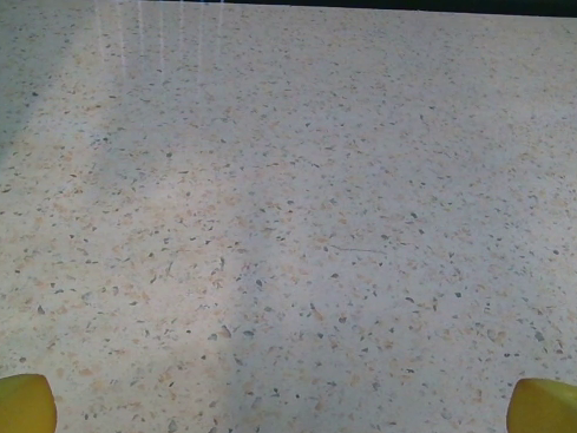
Question: How far is the surface at (294, 129) from me, looking through this camera? Report lengths in millimetres.
Answer: 291 mm.

Question: Find the depth of the surface at (388, 402). Report lengths in millimetres.
Answer: 175 mm.

Question: The surface at (234, 202) closer than the surface at (391, 66)? True or false?
Answer: True.

